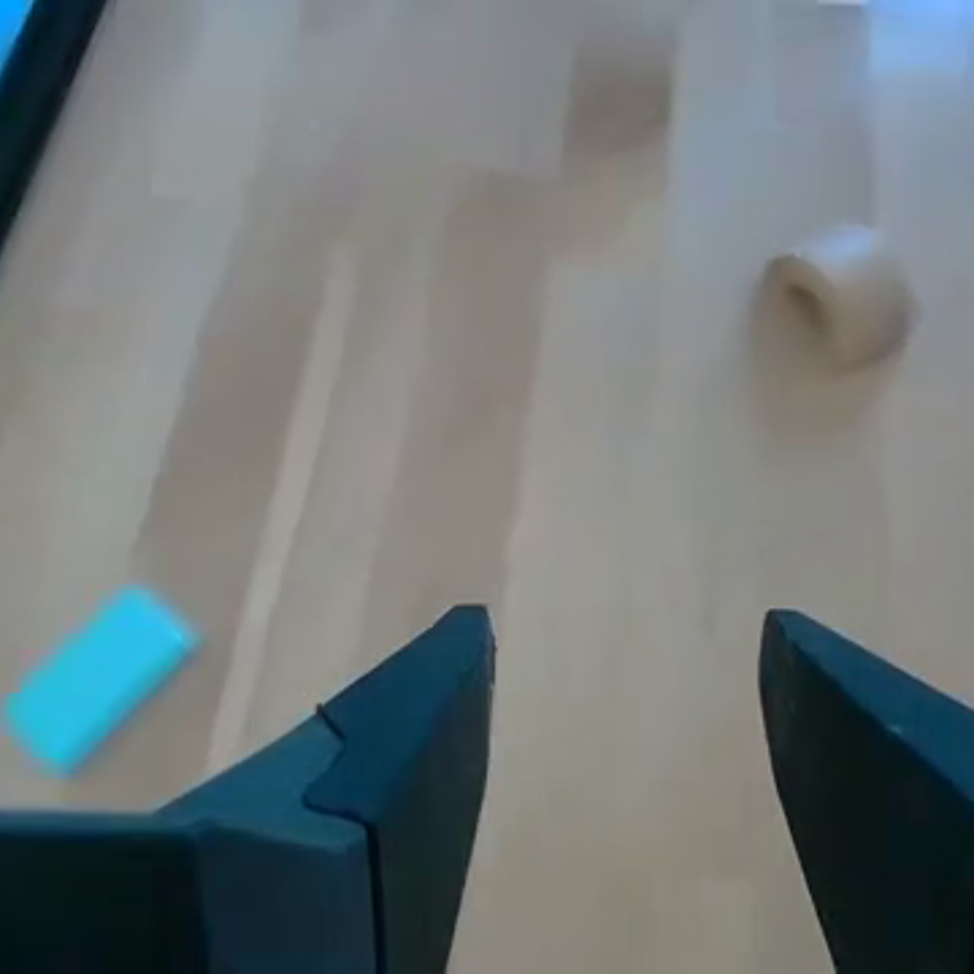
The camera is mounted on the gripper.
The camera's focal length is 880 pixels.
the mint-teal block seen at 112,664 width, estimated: 3 centimetres.
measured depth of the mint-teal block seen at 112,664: 30 centimetres.
